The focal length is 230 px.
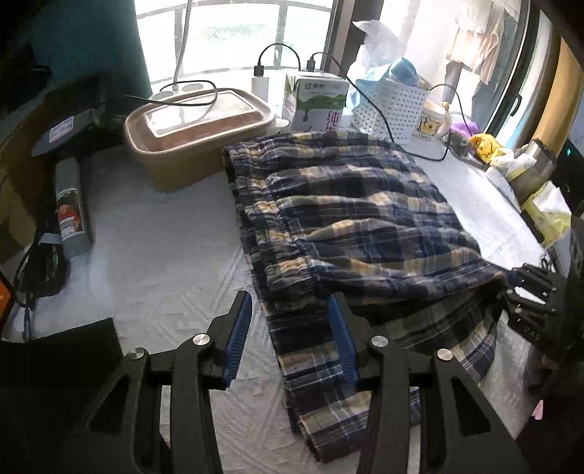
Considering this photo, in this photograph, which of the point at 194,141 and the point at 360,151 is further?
the point at 360,151

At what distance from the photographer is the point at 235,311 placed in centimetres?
9.7

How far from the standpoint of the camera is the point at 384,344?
0.238 feet

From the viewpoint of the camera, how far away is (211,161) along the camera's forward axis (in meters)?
0.206

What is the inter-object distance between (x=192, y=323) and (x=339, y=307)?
0.105 metres

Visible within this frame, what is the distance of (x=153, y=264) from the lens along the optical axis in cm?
16.0

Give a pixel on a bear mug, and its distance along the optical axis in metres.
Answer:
(433, 124), 0.314 metres

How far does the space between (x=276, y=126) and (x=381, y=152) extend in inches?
4.84

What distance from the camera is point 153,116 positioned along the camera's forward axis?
178 mm

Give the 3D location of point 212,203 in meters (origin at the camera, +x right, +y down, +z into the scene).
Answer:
(-0.075, -0.036, 0.205)

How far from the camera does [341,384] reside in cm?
12.0

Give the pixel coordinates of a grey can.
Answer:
[71, 204]

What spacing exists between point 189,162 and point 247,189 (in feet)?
0.234

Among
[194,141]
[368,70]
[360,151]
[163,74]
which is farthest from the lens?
[163,74]

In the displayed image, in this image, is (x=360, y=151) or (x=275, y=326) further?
(x=360, y=151)

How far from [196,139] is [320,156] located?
0.385 ft

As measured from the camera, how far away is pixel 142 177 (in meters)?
0.213

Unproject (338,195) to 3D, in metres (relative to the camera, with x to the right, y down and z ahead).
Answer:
(0.039, -0.036, 0.176)

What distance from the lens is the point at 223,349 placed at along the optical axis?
73mm
